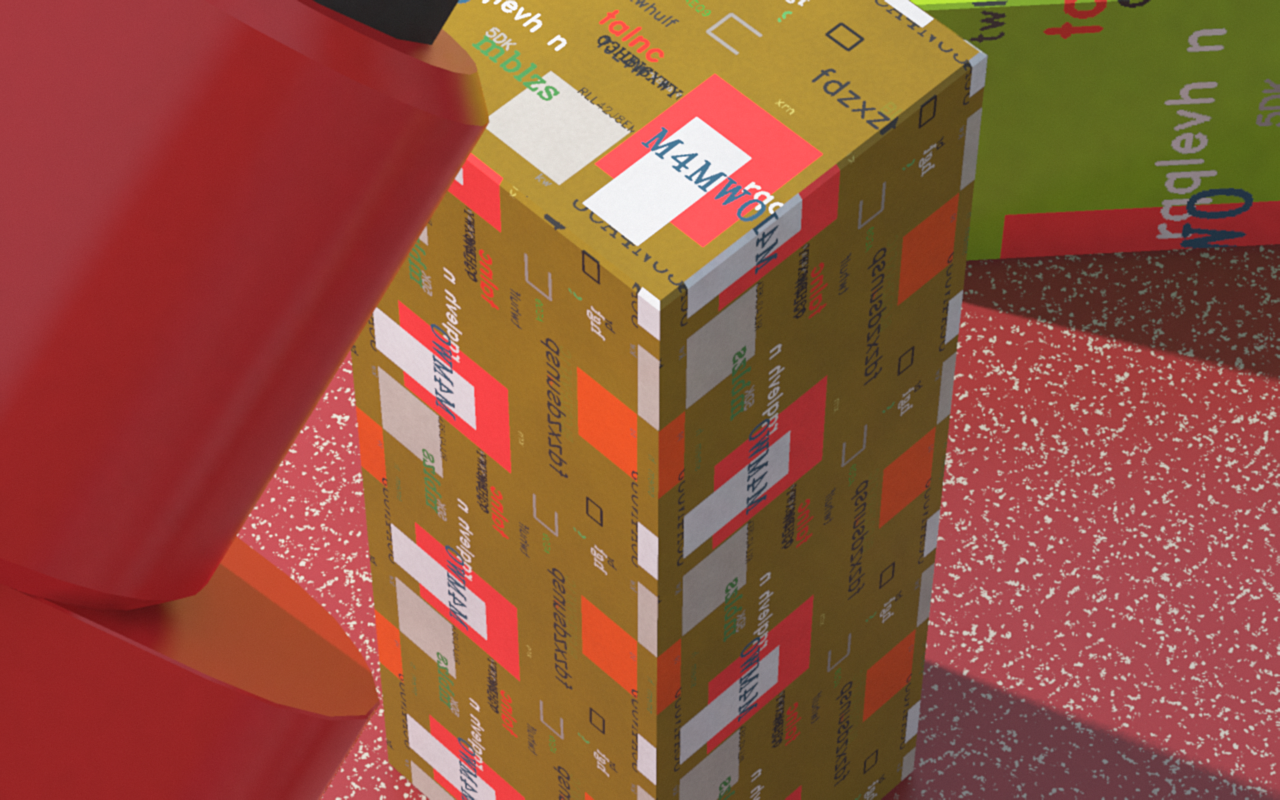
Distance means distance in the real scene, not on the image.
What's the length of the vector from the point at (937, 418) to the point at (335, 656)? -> 0.298 m.
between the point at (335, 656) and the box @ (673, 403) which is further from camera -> The box @ (673, 403).
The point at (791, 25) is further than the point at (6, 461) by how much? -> 0.269 m.
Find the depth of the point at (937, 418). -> 0.637 m.
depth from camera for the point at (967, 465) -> 0.768 m.
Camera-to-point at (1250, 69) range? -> 0.758 m.
